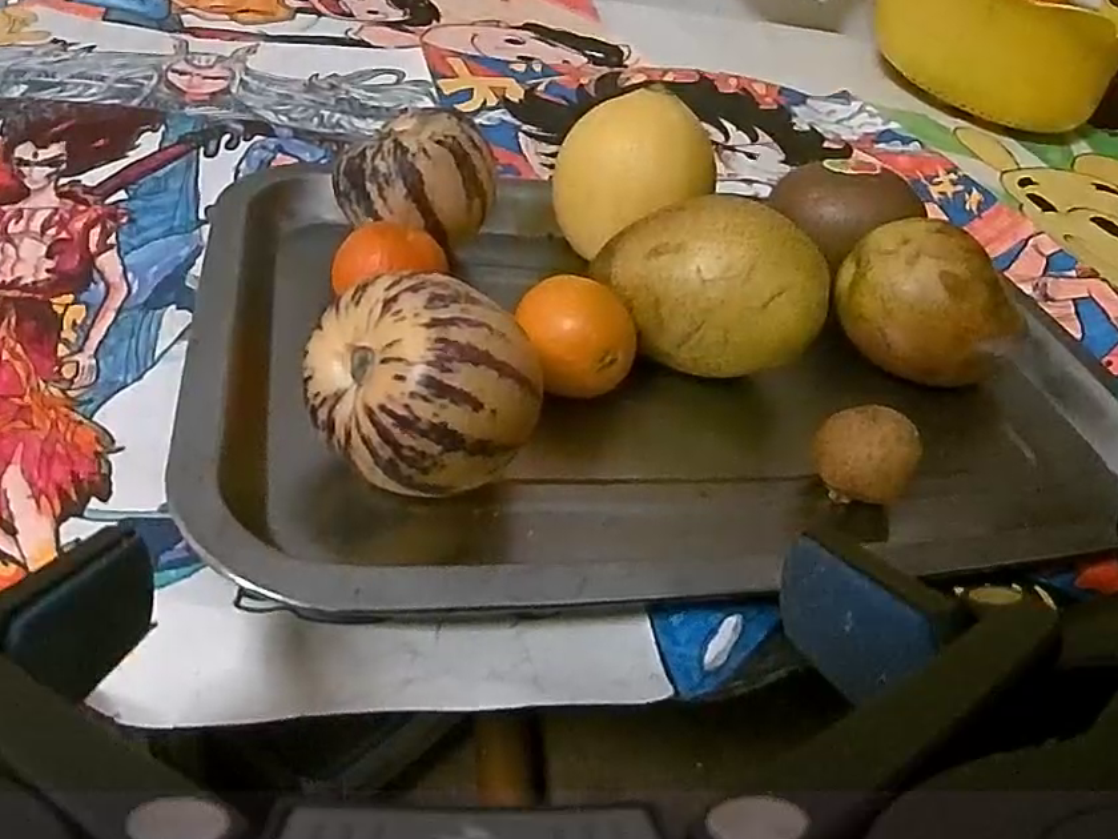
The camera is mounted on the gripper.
(1) Which half of a mirrored copy of this photo contains the yellow bowl @ [1001, 56], left or right?
Solution: left
(2) If the frame were rotated by two half-turns, where would the striped brown melon @ [417, 374] sit relative to the smooth brown oval fruit @ [927, 308], left or right?
Solution: left
(3) Would turning the camera right swing it away from or toward the smooth brown oval fruit @ [927, 308]?
Solution: toward
(4) In the picture, is moving to the yellow bowl @ [1001, 56] from the centre a move away from or towards the left edge?
Solution: away from
